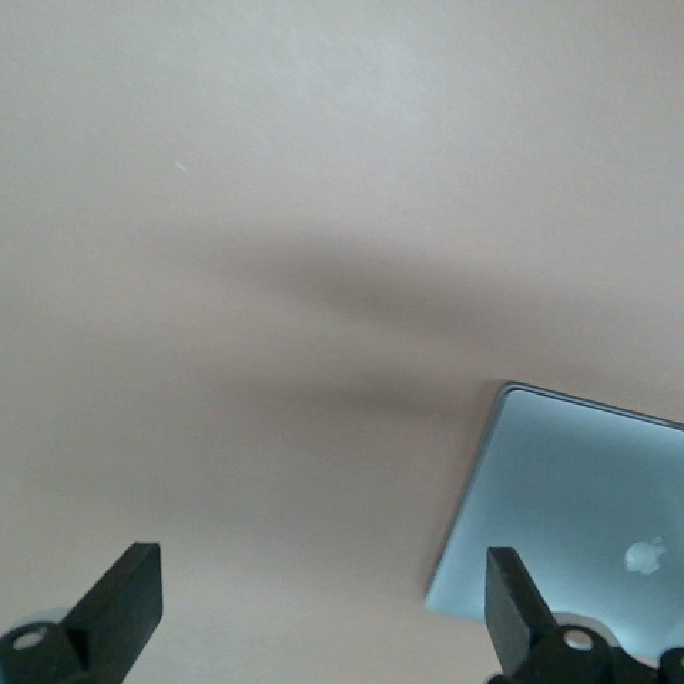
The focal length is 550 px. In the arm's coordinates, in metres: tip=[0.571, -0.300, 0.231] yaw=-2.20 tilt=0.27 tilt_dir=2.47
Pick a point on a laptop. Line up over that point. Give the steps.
Laptop: pixel (664, 530)
Going straight down, the gripper lands at: (348, 319)
Offset right in the picture ≈ 0.245 m
Offset up in the picture ≈ -0.177 m
Picture right, in the arm's axes = (cos(yaw), sin(yaw)) = (cos(-2.20), sin(-2.20)) = (-0.589, -0.808)
Picture up, in the arm's axes = (-sin(yaw), cos(yaw)) = (0.808, -0.589)
Move = offset right × picture right + offset up × picture up = 0.245 × (-0.589, -0.808) + (-0.177) × (0.808, -0.589) = (-0.287, -0.094) m
New position = tip + move = (0.571, -0.300) + (-0.287, -0.094) = (0.284, -0.394) m
Distance to move = √((-0.287)² + (-0.094)²) = 0.302 m
Lined up already (within 0.02 m)? 0.302 ≥ 0.02, so no
